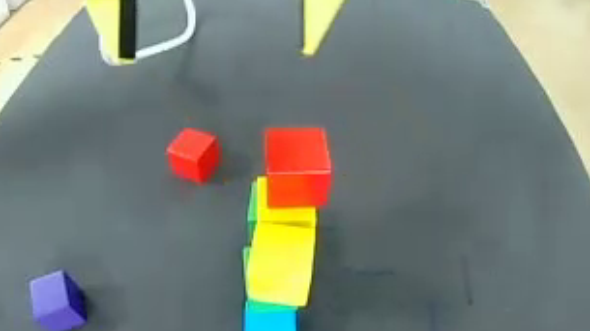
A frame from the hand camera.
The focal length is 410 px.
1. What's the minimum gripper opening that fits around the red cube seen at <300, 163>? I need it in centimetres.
2.9 centimetres
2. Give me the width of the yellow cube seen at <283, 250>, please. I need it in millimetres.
29 millimetres
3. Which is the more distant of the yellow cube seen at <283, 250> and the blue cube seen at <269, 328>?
The blue cube
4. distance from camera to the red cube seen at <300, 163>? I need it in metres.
0.191 metres
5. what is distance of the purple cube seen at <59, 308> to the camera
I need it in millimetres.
232 millimetres
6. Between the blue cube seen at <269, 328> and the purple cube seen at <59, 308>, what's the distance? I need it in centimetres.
13.9 centimetres
